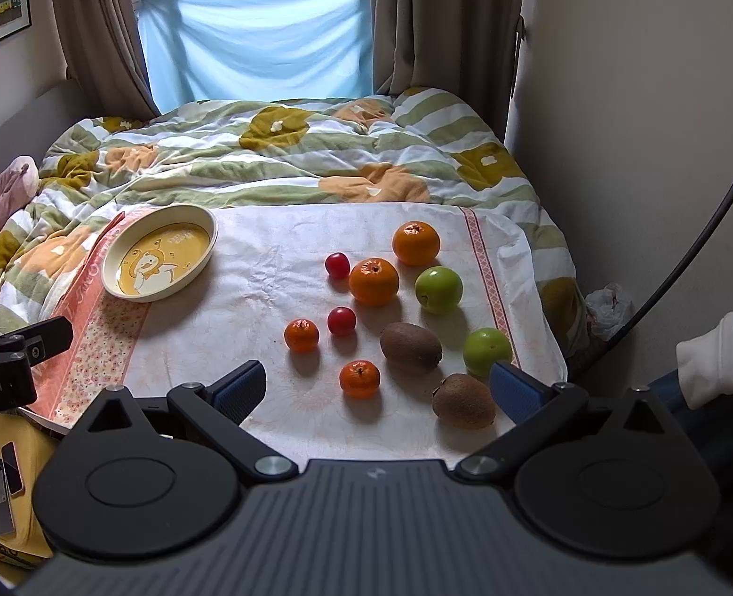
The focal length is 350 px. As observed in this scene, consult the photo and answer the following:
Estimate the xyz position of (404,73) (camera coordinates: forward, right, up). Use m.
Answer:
(1.162, 0.146, 0.870)

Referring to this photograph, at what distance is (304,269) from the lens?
0.46 metres

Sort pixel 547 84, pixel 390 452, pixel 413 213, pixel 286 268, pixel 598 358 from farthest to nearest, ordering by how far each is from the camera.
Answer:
pixel 547 84 → pixel 598 358 → pixel 413 213 → pixel 286 268 → pixel 390 452

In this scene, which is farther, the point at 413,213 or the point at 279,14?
the point at 279,14

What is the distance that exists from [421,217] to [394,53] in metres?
1.03

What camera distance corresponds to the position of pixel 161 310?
1.347 ft

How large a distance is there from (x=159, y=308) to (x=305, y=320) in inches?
8.56

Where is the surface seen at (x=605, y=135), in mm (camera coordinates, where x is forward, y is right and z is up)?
(740, 672, 448)

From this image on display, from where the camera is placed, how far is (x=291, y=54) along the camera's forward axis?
131.5 centimetres

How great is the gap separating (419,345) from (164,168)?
3.517 ft

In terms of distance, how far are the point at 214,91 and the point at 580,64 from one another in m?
1.60

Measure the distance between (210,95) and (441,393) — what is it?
1773 millimetres

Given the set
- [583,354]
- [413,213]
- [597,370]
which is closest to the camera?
[413,213]

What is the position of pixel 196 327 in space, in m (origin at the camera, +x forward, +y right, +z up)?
(0.396, -0.209, -0.038)

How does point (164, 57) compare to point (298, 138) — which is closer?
point (298, 138)

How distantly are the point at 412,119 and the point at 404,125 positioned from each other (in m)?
0.04

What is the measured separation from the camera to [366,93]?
1.48 meters

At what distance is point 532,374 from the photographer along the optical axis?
347 millimetres

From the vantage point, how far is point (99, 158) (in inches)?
37.15

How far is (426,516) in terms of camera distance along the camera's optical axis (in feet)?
0.15

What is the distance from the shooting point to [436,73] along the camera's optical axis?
1.15 metres

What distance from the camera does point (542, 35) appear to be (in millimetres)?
913

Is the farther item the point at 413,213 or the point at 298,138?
the point at 298,138
